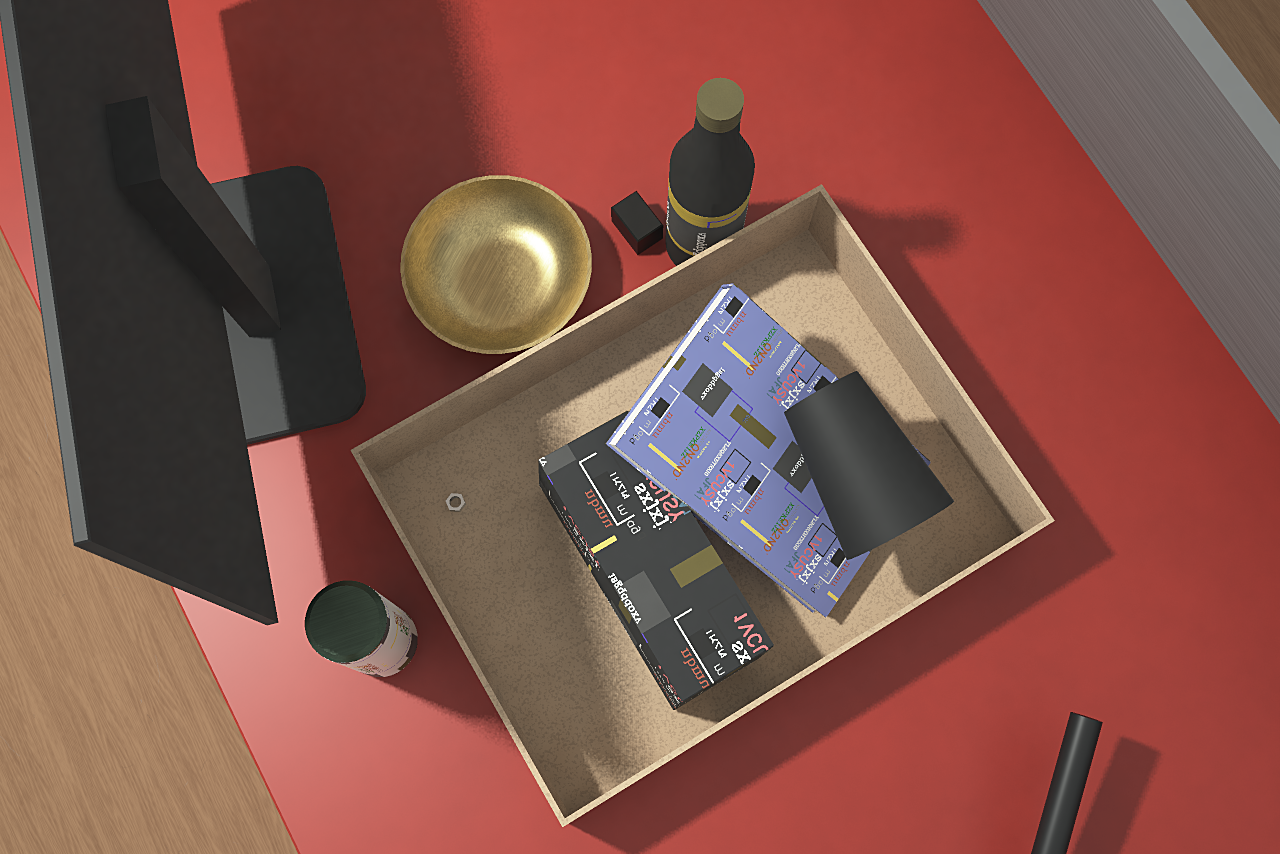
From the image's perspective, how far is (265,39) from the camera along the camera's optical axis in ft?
3.636

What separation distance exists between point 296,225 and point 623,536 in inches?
14.85

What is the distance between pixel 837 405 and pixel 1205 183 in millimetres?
329

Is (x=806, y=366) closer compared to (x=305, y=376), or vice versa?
(x=806, y=366)

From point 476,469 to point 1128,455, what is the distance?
1.646 feet

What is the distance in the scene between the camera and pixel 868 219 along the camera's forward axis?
3.504 feet

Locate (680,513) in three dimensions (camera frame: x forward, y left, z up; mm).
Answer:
(931, -29, -61)

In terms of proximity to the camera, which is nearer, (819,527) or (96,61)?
(96,61)

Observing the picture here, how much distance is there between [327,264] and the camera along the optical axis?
104.6 cm

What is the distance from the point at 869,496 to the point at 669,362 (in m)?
0.169

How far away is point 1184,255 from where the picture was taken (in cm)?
102.9

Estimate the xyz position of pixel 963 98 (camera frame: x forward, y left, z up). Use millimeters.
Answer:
(1096, -268, 272)

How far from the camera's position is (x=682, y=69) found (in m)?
1.102

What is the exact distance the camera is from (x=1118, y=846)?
944mm

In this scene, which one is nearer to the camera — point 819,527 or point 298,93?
point 819,527

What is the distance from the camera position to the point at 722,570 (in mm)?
921

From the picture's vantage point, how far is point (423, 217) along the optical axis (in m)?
1.029

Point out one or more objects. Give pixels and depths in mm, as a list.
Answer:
- bowl (496, 264): 1053 mm
- box (652, 567): 919 mm
